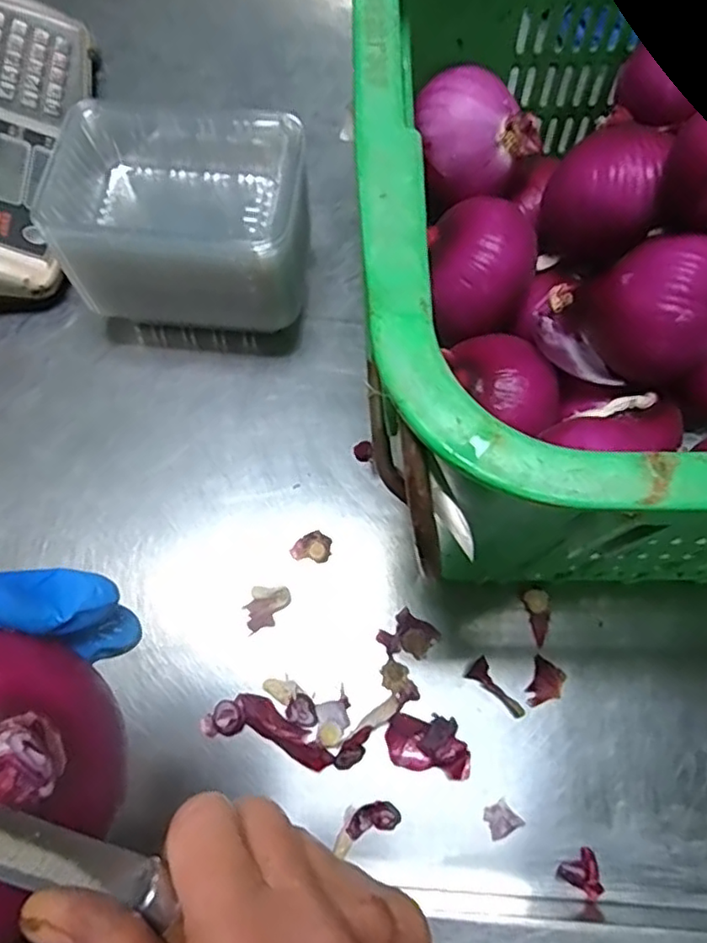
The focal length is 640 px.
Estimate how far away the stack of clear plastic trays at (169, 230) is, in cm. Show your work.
Edges: (30, 211), (309, 211)
True size ≈ 22.7 cm
Apparent size = 309 - 30 = 279 px
Distance from the camera = focal length × true size / apparent size = 640 × 22.7 / 279 = 52.1 cm
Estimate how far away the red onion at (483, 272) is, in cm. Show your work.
Edges: (483, 196), (483, 335)
True size ≈ 10.0 cm
Apparent size = 335 - 196 = 139 px
Distance from the camera = focal length × true size / apparent size = 640 × 10.0 / 139 = 46.0 cm
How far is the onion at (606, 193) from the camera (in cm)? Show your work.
Edges: (615, 124), (583, 265)
True size ≈ 10.2 cm
Apparent size = √((615 - 583)² + (265 - 124)²) = 145 px
Distance from the camera = focal length × true size / apparent size = 640 × 10.2 / 145 = 45.0 cm
